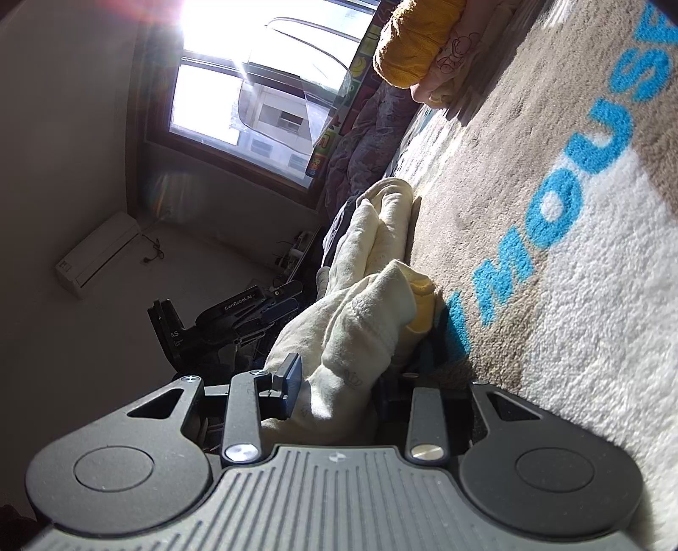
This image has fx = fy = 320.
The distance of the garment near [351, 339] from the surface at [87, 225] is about 2706 mm.
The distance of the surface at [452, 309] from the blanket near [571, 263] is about 66 mm.
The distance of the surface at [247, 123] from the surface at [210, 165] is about 452 mm.
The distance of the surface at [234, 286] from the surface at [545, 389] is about 2413 mm.
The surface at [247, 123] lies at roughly 1875 mm from the camera.
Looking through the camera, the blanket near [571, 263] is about 70 mm away.
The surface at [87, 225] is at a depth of 1905 mm.
